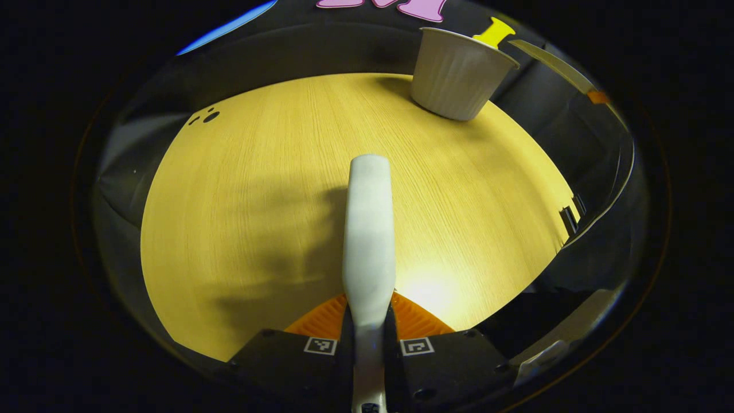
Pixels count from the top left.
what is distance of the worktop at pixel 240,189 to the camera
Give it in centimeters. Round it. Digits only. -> 21
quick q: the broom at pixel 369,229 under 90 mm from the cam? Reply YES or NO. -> NO
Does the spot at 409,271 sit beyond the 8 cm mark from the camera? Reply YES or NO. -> YES
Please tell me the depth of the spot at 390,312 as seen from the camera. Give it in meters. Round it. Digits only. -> 0.10
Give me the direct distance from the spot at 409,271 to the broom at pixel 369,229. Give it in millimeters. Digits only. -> 107
